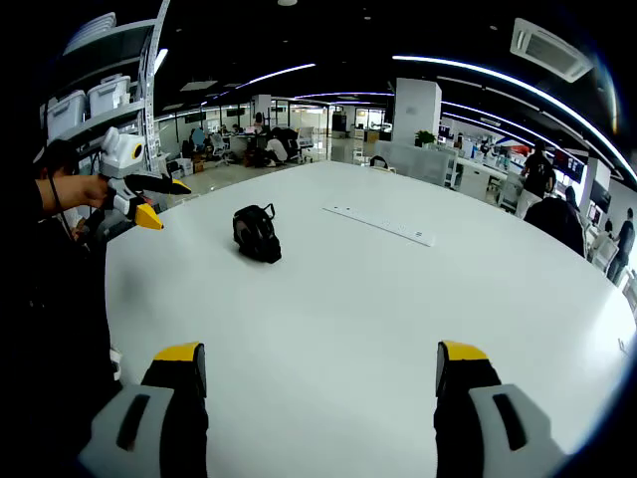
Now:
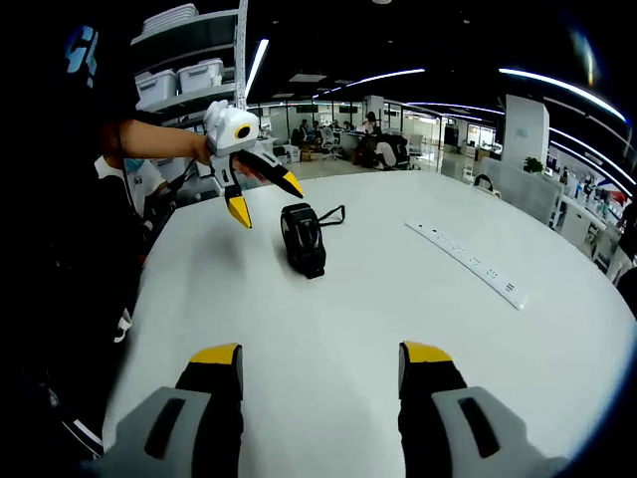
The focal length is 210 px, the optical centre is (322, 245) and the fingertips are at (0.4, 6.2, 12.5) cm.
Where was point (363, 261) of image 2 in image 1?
[305, 242]
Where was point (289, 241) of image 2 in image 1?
[248, 237]
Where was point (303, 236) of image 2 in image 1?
[262, 230]
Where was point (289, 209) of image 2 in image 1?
[244, 212]
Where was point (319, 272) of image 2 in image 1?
[277, 256]
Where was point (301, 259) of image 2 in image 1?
[261, 249]
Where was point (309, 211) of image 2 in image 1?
[260, 210]
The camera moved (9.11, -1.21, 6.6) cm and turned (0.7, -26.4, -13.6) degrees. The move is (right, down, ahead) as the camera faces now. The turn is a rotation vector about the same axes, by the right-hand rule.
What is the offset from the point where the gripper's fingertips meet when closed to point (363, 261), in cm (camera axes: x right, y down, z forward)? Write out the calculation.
Match in image 1: (305, 242)
Lens distortion: small
Without the rotation = (305, 242) rotated by (-0.7, 26.4, 13.6) degrees = (406, 252)
Parallax in x = 406 - 363 = 43 px
Pixels from centre = 406 - 322 = 84 px
Depth = (focal length * move right - pixels from centre * move ahead) / parallax = (210 * 9.11 - 84 * 6.6) / 43 = (1913.1 - 554.4) / 43 = 1358.7 / 43 = 31.6 cm
Right of the camera = (x - centre x) * depth / focal length = (363 - 322) * 31.6 / 210 = 6.2 cm
Down from the camera = (y - centre y) * depth / focal length = (261 - 245) * 31.6 / 210 = 2.4 cm
Offset = (right, down, depth) - fingertips = (6.2, 2.4, 31.6) - (0.4, 6.2, 12.5) = (5.8, -3.8, 19.1) cm
Would the fingertips close on that exact spot? no
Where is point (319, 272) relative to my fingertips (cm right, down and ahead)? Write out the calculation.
Match in image 1: (277, 256)
Lens distortion: small
Without the rotation = (277, 256) rotated by (-0.7, 26.4, 13.6) degrees = (373, 259)
Parallax in x = 373 - 319 = 54 px
Pixels from centre = 373 - 322 = 51 px
Depth = (focal length * move right - pixels from centre * move ahead) / parallax = (210 * 9.11 - 51 * 6.6) / 54 = (1913.1 - 336.6) / 54 = 1576.5 / 54 = 29.2 cm
Right of the camera = (x - centre x) * depth / focal length = (319 - 322) * 29.2 / 210 = -0.4 cm
Down from the camera = (y - centre y) * depth / focal length = (272 - 245) * 29.2 / 210 = 3.8 cm
Offset = (right, down, depth) - fingertips = (-0.4, 3.8, 29.2) - (0.4, 6.2, 12.5) = (-0.8, -2.4, 16.7) cm
Would the fingertips close on that exact spot? no
